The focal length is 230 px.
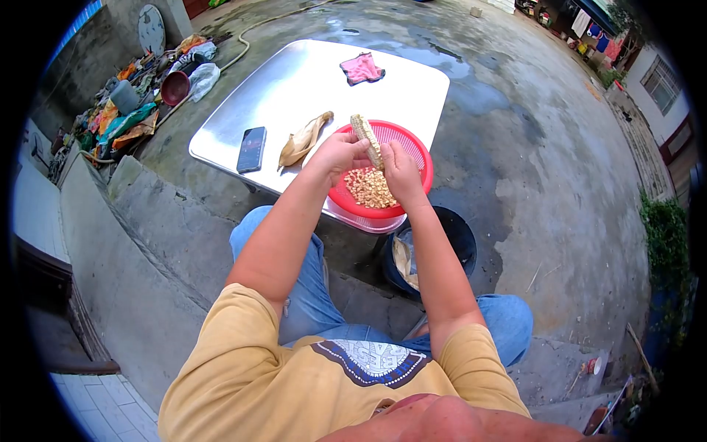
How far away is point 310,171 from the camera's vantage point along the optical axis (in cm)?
33.6

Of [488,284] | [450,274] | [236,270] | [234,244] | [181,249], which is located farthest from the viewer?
[488,284]

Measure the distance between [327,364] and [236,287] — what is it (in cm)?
16.1

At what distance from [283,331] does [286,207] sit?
9.55 inches

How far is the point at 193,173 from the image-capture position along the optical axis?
1.126 metres

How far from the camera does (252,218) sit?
38.0 centimetres

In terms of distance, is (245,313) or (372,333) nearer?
(245,313)

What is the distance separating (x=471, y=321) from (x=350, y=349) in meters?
0.202

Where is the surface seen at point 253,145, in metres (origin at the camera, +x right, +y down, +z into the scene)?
(-0.300, -0.205, 0.586)

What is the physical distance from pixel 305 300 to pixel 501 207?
1.201 m

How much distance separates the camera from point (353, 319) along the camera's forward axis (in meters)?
0.717

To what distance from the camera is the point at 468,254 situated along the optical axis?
0.729m

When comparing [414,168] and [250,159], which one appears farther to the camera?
[250,159]

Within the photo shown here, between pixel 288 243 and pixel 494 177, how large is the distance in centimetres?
131.1

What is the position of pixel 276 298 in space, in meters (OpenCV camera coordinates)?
(-0.123, 0.126, 0.316)

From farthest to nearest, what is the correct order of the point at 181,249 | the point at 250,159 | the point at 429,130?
the point at 181,249 → the point at 429,130 → the point at 250,159

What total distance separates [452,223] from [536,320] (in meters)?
0.842

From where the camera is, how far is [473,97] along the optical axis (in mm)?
1473

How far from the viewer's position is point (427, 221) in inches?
14.56

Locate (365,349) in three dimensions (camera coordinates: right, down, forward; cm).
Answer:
(1.2, 19.8, 29.8)

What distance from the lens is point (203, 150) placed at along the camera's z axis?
598mm

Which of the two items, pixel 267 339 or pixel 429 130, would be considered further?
pixel 429 130

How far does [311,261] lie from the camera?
43.1 cm
